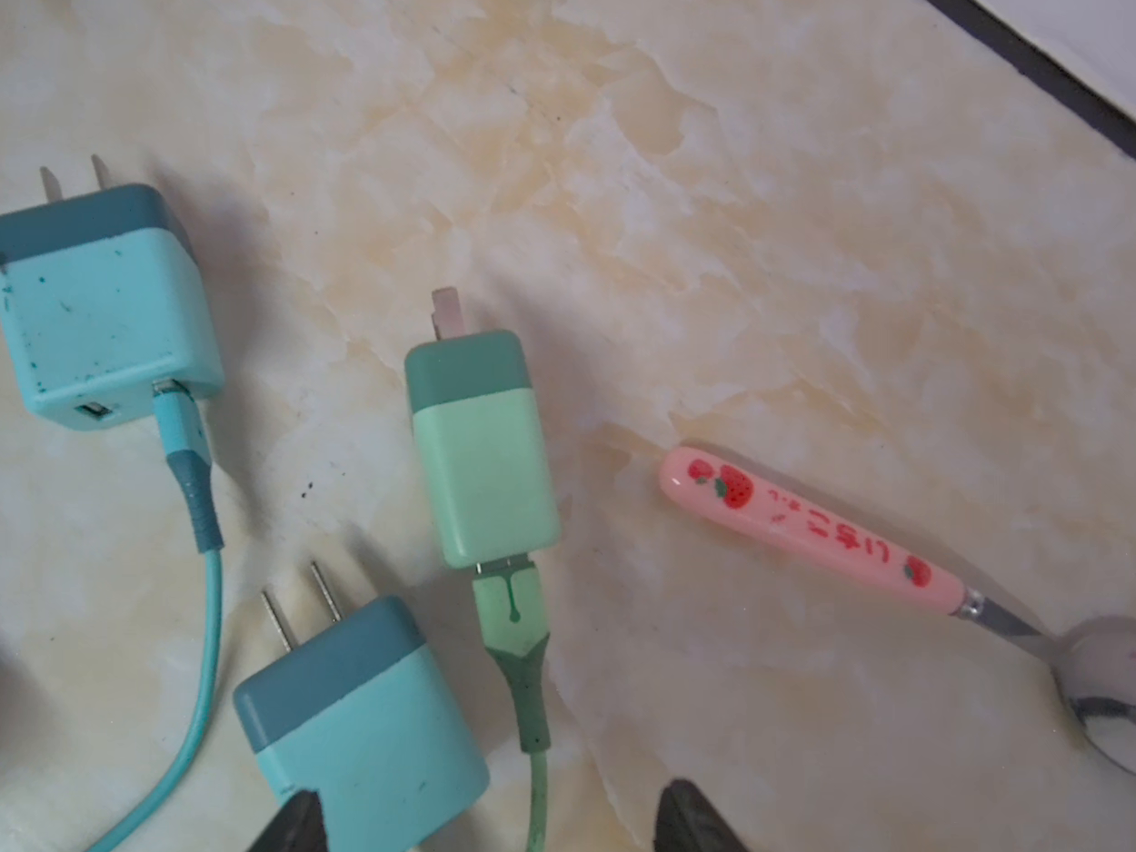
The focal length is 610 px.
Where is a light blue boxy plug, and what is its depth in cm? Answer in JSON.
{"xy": [93, 272], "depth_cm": 14.0}
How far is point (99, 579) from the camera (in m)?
0.153
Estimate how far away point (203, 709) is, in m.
0.147
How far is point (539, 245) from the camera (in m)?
0.183
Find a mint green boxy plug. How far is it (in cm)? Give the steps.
Pixel: (469, 385)
Opposite edges: (422, 460), (541, 436)
Apparent span = √((541 - 422)² + (460 - 436)²) = 121 px
Actual span ≈ 2.6 cm
Depth = focal length × actual span / apparent span = 610 × 2.6 / 121 = 13.1 cm
